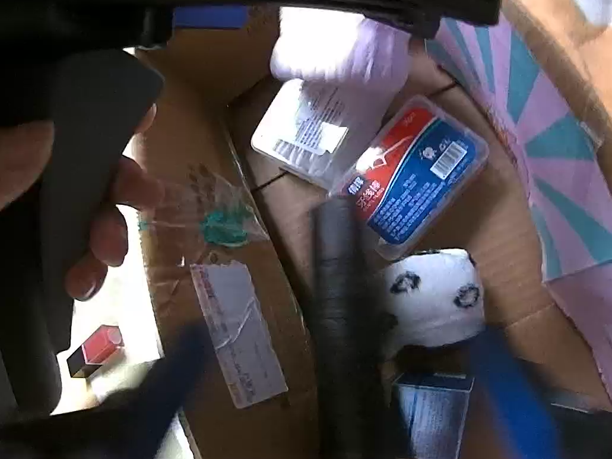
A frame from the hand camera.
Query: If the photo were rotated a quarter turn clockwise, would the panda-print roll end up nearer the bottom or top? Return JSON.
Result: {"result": "bottom"}
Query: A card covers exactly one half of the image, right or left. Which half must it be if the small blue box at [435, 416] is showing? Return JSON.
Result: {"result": "left"}
